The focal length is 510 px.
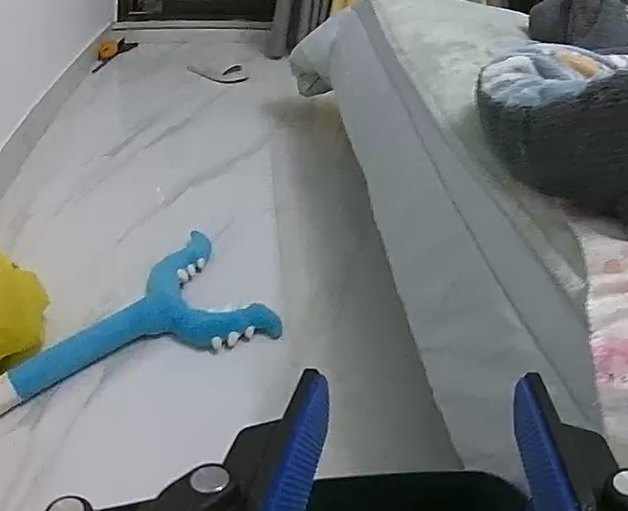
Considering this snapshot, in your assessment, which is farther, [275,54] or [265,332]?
[275,54]

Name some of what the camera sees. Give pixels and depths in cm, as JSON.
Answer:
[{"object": "pale marble-look floor", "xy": [160, 171], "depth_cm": 120.9}, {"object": "bed", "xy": [450, 204], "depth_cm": 54.6}]

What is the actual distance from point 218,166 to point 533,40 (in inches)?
30.99

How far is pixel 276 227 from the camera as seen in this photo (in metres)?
1.072

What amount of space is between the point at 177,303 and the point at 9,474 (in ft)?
1.304

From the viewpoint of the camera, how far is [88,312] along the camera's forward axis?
2.780 ft

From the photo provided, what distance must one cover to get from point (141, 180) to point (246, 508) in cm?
118.2

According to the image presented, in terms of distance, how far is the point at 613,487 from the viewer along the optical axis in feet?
0.208

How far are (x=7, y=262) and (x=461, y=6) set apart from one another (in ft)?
3.608

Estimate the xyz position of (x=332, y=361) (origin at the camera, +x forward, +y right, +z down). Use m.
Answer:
(0.813, 0.027, 0.170)

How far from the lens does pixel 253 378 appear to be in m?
0.777

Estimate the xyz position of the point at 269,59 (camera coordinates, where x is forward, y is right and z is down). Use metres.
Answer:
(1.840, -0.192, -0.737)

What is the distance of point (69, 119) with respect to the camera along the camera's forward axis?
1393mm

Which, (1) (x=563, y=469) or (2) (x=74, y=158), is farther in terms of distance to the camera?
(2) (x=74, y=158)

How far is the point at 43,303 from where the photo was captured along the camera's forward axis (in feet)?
2.519

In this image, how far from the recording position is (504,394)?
40.1 centimetres

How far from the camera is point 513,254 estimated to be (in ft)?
1.408

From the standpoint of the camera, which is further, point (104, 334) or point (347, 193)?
point (347, 193)
